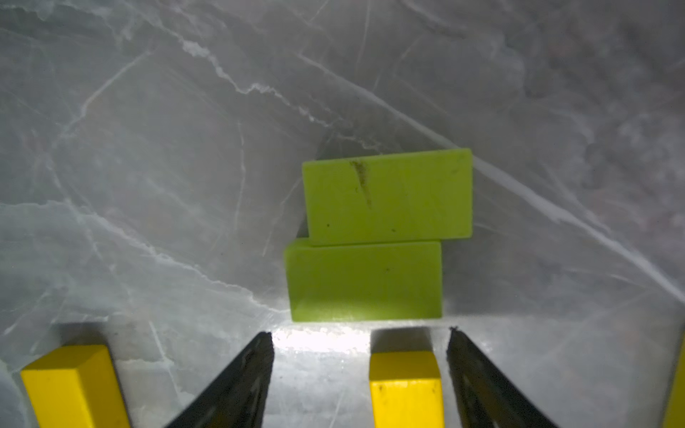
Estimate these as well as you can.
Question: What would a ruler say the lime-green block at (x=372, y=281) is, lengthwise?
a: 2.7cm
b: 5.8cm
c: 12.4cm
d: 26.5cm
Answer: b

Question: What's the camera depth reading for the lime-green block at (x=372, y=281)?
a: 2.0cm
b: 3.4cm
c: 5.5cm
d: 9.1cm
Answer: d

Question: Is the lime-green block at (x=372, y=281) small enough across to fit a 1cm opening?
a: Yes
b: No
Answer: b

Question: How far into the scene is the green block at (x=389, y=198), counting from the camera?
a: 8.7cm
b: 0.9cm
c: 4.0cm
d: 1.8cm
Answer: a

